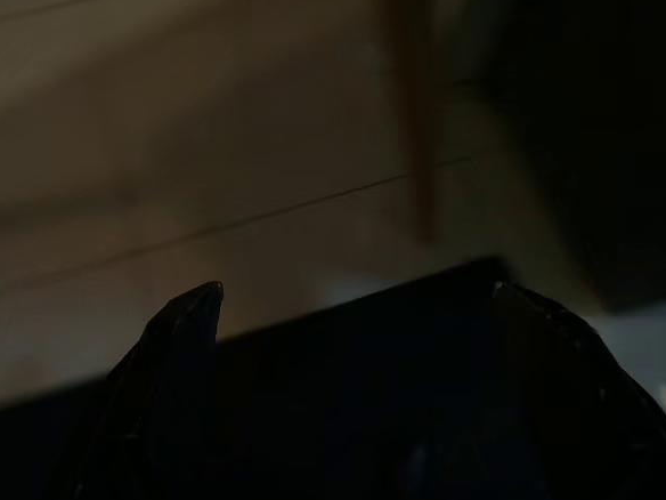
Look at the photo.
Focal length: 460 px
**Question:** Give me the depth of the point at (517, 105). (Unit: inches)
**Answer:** Estimated at 31.5 inches.

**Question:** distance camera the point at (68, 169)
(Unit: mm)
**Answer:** 810 millimeters.

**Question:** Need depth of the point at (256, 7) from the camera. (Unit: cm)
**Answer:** Approximately 88.2 centimeters.

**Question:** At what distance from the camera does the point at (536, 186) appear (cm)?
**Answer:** The camera is 83.0 centimeters from the point at (536, 186).

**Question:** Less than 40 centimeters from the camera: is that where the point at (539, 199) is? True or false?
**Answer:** False.

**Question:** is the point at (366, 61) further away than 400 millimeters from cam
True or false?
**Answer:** True.

